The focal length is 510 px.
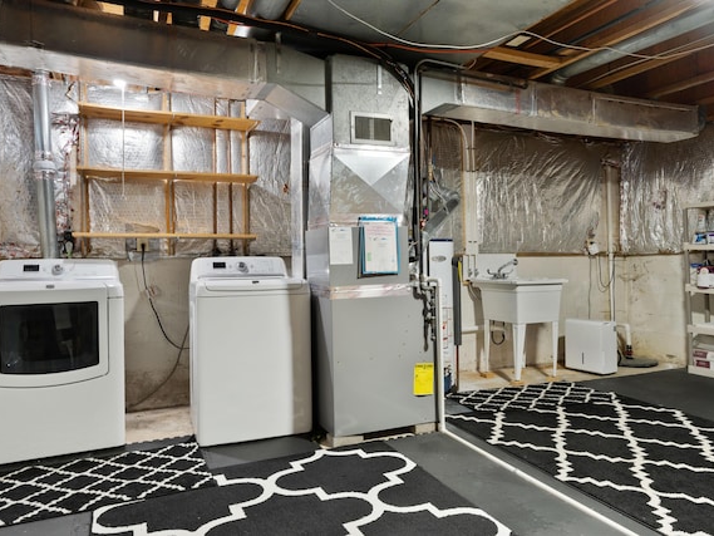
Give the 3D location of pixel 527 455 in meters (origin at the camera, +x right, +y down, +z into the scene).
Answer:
(0.92, 1.01, 2.78)

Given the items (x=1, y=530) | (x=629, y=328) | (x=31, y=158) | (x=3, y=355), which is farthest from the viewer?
(x=629, y=328)

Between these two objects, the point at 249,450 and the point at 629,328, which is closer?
the point at 249,450

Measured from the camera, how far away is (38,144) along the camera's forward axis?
10.9 ft

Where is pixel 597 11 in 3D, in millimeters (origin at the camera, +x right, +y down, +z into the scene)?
(1433, -1523, 3051)

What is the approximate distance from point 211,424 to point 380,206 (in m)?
1.63

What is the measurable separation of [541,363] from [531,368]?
0.21m

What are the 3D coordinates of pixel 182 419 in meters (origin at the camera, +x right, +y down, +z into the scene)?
(-1.19, 1.03, 3.50)

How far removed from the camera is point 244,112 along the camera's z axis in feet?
12.9

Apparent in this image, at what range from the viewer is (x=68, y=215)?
3.50 meters

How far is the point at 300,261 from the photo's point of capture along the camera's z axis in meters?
3.55

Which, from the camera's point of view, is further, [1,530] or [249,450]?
[249,450]

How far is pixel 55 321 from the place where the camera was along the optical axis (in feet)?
9.38

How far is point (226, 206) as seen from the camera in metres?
3.94

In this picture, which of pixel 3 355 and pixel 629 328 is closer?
pixel 3 355

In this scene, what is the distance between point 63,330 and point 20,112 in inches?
62.1

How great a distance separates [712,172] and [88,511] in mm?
5493

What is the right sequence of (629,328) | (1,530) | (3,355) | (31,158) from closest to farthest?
(1,530)
(3,355)
(31,158)
(629,328)

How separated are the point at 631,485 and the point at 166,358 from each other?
10.0 ft

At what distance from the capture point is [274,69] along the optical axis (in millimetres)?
2901

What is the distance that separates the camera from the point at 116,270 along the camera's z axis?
11.3 ft

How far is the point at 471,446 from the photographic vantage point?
2943mm

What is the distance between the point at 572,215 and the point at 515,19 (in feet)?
9.84
